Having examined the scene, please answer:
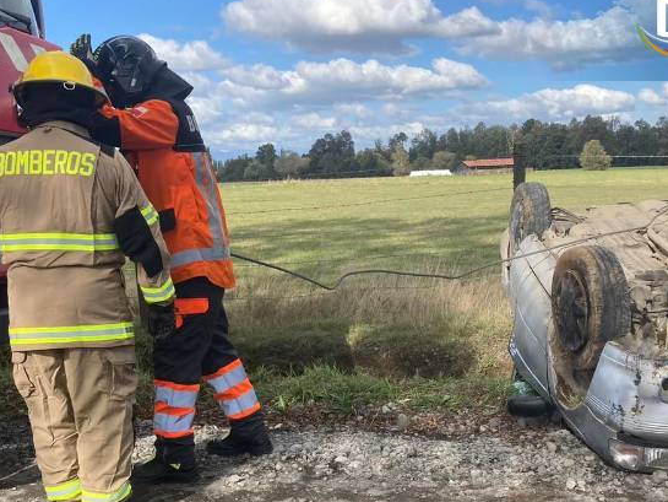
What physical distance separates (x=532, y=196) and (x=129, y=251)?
112 inches

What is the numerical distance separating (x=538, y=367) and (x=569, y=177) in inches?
459

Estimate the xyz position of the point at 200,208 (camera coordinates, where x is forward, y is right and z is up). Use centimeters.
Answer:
(373, -65, 21)

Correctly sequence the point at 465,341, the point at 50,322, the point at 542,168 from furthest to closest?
the point at 542,168
the point at 465,341
the point at 50,322

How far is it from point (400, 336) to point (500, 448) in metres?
2.35

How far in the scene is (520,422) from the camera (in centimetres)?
421

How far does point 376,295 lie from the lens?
6.97 metres

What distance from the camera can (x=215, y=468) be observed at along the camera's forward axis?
3.79 metres

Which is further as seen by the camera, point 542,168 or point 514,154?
point 542,168

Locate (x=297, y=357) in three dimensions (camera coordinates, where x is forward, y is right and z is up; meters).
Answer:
(6.02, -0.29, -0.85)

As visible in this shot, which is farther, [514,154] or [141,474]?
[514,154]

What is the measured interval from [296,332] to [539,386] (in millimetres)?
2706

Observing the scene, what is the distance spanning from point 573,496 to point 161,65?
109 inches

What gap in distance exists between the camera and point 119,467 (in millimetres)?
3180

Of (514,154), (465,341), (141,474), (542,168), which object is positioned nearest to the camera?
(141,474)

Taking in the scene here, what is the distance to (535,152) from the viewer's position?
31.5 ft

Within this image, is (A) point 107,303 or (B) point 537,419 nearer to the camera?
(A) point 107,303

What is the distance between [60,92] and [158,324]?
103 centimetres

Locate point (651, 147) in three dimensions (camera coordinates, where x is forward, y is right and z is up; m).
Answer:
(18.39, 7.95, 2.58)

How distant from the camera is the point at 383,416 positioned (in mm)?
4559

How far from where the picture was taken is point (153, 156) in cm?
369

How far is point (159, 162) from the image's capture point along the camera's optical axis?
368 cm

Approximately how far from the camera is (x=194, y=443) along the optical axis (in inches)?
152
